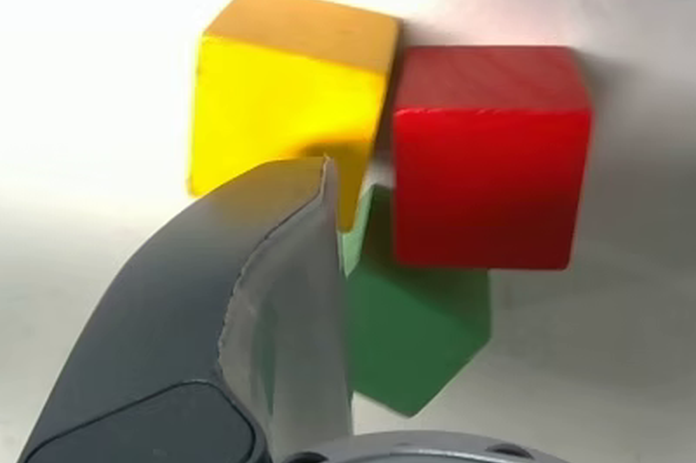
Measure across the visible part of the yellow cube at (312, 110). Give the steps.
Actual size ≈ 4.0 cm
Endpoints: (192, 83), (377, 126)
Size in the image = sqrt((377 - 192)^2 + (126 - 83)^2) = 190 px
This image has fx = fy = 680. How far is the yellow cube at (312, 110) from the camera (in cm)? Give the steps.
Depth = focal length * actual size / size in the image = 680 * 4.0 / 190 = 14.3 cm
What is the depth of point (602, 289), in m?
0.203
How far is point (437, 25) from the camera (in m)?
0.168
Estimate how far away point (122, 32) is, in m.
0.182
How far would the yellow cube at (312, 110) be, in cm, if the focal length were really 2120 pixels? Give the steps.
Depth = focal length * actual size / size in the image = 2120 * 4.0 / 190 = 44.6 cm
